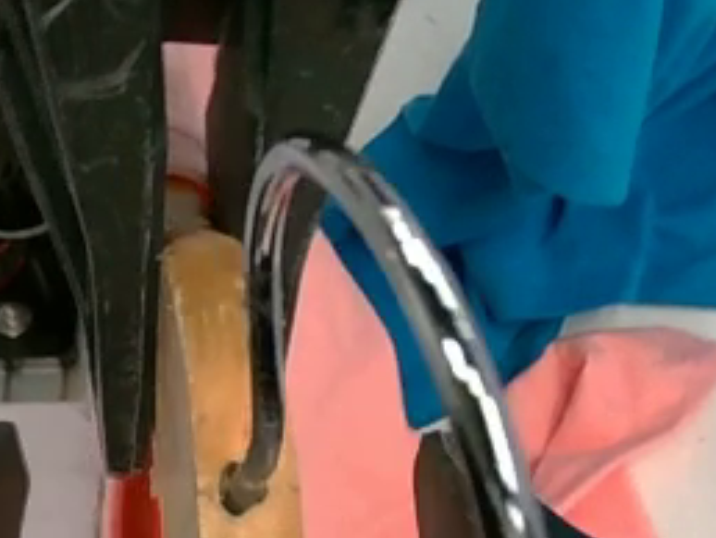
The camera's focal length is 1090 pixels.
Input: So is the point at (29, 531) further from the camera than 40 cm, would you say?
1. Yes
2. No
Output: 1
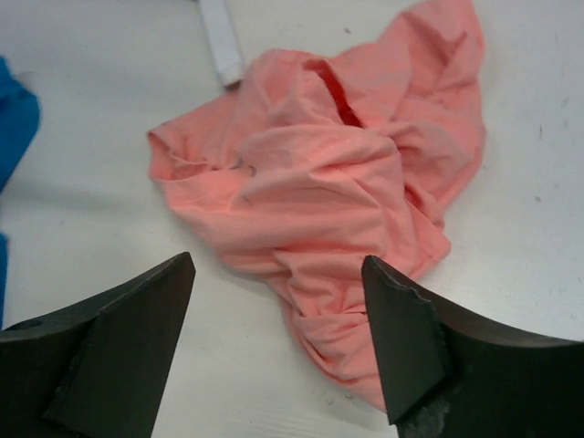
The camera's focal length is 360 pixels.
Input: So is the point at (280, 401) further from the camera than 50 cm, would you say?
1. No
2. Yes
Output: 1
